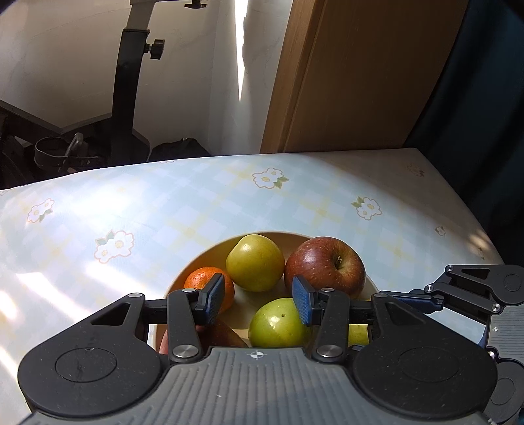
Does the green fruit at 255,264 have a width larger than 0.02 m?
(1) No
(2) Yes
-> 2
